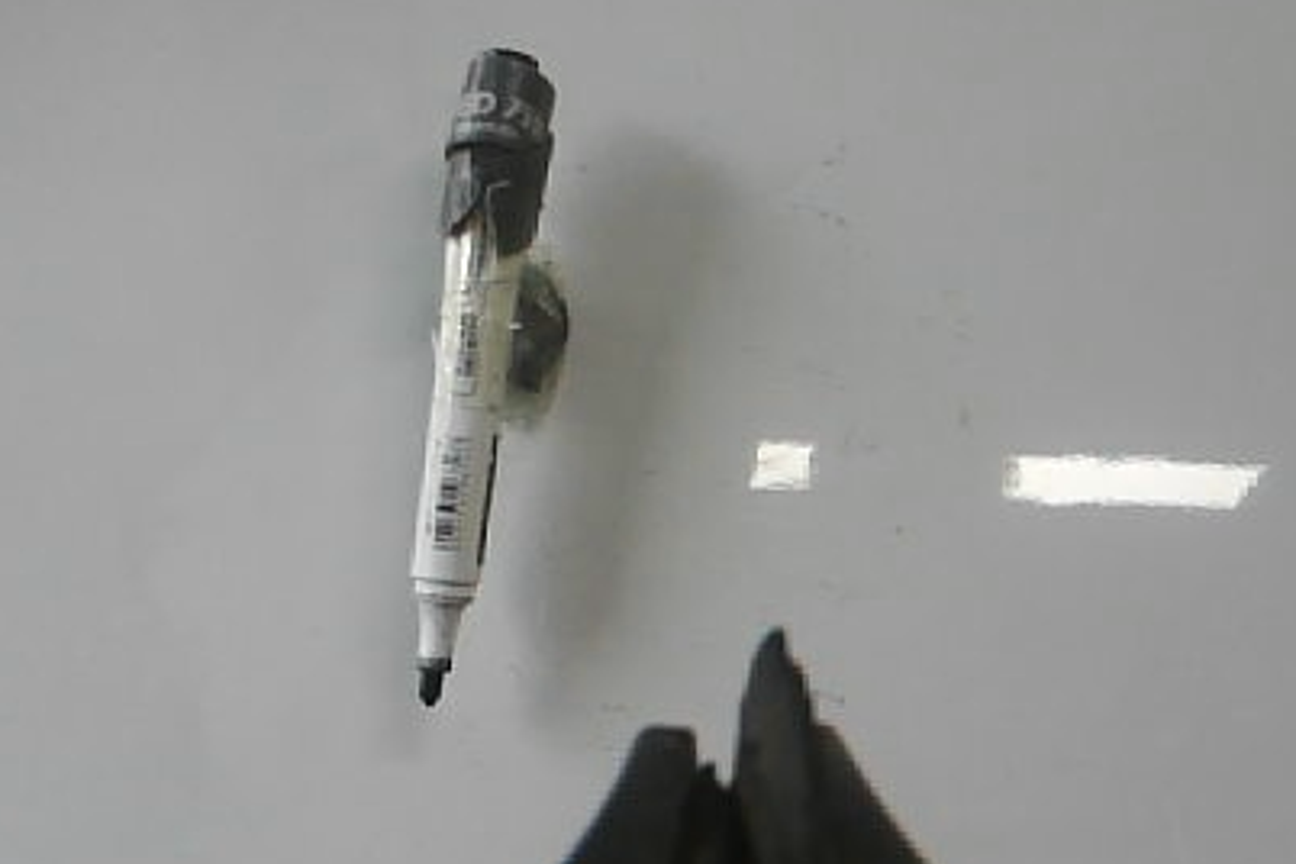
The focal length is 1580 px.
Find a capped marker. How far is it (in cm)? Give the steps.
Location: (469, 391)
Opposite edges: (460, 623), (506, 50)
Size in the image = √((506 − 460)² + (623 − 50)²) = 575 px
Actual size ≈ 11.8 cm
Depth = focal length × actual size ÷ size in the image = 1580 × 11.8 ÷ 575 = 32.4 cm
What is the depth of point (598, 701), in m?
0.350
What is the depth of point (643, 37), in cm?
36.0
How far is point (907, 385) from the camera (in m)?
0.358
